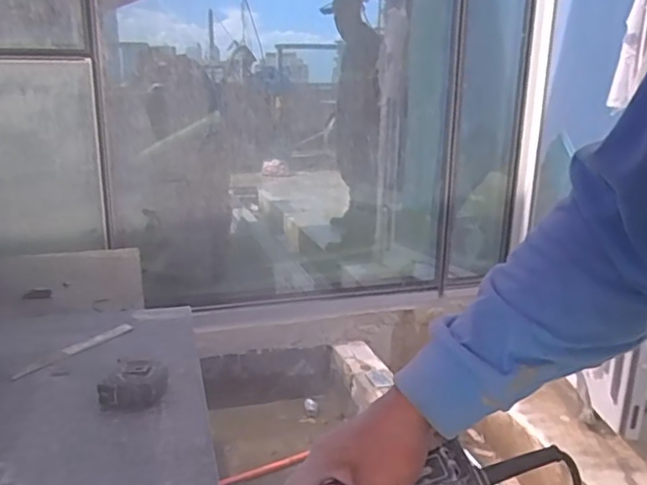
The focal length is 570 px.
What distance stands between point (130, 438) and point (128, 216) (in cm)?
138.0

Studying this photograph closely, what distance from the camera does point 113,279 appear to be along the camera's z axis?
1518 millimetres

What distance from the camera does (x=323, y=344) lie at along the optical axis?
2.254m

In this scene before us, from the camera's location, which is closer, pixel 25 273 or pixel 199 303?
pixel 25 273

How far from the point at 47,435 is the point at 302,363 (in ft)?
5.238

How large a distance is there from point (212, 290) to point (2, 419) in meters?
1.366

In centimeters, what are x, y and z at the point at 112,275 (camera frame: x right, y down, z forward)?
(-58.3, 9.2, 154.1)

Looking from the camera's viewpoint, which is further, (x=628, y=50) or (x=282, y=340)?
(x=282, y=340)

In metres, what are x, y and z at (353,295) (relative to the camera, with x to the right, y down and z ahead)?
(0.118, 0.211, 2.257)

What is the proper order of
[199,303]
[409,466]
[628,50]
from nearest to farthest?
1. [409,466]
2. [628,50]
3. [199,303]

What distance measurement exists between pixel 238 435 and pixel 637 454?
1280 mm

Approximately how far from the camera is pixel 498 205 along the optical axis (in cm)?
242.0

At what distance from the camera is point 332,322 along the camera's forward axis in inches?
89.18

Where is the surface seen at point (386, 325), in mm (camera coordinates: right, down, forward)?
(252, 334, 2312)

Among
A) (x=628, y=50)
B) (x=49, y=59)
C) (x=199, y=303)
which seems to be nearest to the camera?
(x=628, y=50)

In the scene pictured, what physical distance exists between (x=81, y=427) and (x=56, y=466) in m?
0.080

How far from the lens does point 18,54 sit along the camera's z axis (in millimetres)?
1772

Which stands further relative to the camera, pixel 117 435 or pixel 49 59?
pixel 49 59

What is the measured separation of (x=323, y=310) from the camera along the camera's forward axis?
7.372 feet

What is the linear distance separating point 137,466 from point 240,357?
153.1cm

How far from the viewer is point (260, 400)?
221.2 centimetres

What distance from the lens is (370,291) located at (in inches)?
90.44

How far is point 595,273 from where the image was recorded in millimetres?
395
